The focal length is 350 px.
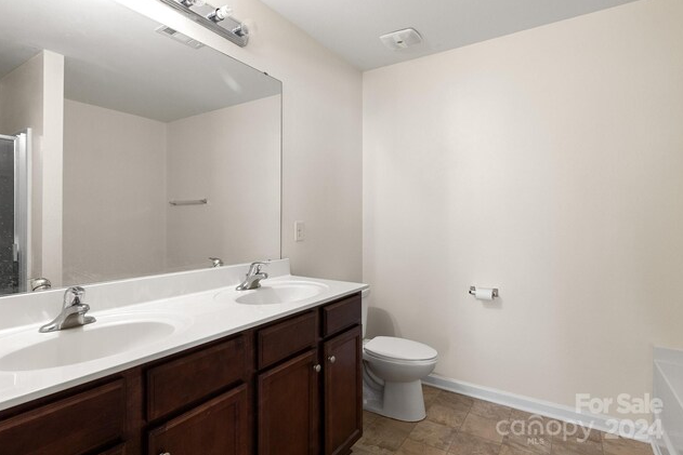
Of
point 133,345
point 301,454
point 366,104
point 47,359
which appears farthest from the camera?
point 366,104

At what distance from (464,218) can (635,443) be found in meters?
1.49

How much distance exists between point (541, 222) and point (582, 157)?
0.43 meters

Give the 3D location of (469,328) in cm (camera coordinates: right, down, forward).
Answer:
(86, 68, 238)

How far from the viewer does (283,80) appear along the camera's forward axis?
204 centimetres

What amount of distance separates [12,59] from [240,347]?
3.68ft

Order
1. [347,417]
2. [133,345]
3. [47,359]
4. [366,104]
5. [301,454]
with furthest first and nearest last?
[366,104]
[347,417]
[301,454]
[133,345]
[47,359]

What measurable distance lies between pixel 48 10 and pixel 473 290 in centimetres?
244

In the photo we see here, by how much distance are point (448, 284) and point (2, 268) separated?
2263 millimetres

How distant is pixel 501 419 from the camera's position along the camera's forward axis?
208 centimetres

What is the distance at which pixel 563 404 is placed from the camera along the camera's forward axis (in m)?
2.10

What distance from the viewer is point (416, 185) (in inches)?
101

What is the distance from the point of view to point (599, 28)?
198 cm

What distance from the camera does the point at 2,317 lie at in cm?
104

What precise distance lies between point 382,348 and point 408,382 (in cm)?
24

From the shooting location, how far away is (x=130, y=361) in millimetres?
824

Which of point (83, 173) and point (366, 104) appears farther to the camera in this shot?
point (366, 104)

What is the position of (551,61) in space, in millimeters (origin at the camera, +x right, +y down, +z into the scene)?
(1257, -999, 2110)

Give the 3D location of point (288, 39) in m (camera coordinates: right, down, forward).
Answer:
(-0.31, -1.11, 2.07)

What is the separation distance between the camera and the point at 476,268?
235cm

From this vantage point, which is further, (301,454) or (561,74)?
(561,74)

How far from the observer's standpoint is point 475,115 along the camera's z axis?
234 centimetres

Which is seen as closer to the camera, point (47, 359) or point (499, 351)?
point (47, 359)
